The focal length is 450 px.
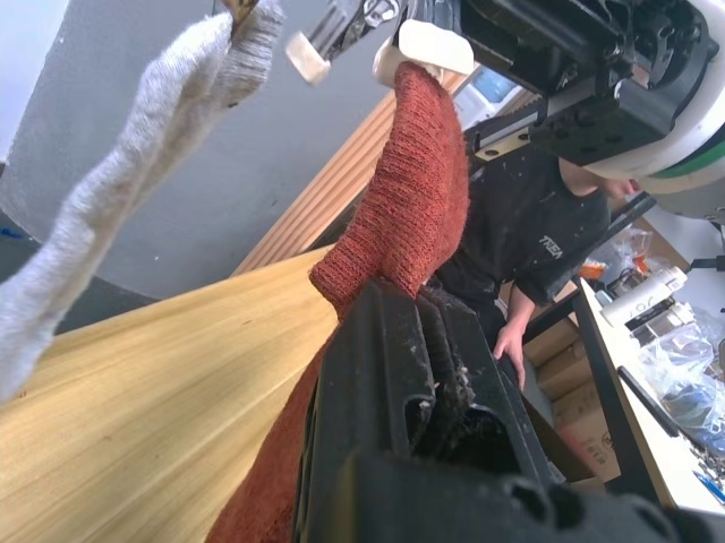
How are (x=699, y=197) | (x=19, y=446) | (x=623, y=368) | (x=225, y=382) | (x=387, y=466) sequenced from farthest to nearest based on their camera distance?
(x=623, y=368) → (x=225, y=382) → (x=19, y=446) → (x=699, y=197) → (x=387, y=466)

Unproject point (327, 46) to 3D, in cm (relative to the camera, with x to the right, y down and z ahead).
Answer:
(-1.2, -6.8, 13.2)

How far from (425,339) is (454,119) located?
6.0 centimetres

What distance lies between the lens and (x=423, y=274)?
93mm

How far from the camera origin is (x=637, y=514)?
4.8 cm

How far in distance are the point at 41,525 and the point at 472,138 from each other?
26.8 centimetres

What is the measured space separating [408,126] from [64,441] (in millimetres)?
261

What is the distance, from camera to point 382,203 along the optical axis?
3.71 inches

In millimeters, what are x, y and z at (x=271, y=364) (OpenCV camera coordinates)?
(-79, 76, 367)

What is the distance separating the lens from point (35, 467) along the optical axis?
0.225 meters

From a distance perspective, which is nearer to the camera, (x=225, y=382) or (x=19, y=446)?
(x=19, y=446)

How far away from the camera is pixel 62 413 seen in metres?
0.252

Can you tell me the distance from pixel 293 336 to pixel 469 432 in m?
0.363

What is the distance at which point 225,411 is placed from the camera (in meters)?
0.308

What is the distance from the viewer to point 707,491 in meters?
0.659

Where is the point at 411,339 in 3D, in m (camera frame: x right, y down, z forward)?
(0.007, 0.010, 0.067)

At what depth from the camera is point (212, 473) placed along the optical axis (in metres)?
0.267

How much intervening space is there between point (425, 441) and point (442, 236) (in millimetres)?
47

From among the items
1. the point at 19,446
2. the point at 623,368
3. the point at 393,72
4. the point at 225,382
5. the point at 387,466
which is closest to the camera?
the point at 387,466

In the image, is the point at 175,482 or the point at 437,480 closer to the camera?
the point at 437,480

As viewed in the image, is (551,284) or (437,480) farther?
(551,284)

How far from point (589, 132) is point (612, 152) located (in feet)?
0.042

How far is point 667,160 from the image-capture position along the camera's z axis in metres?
0.146
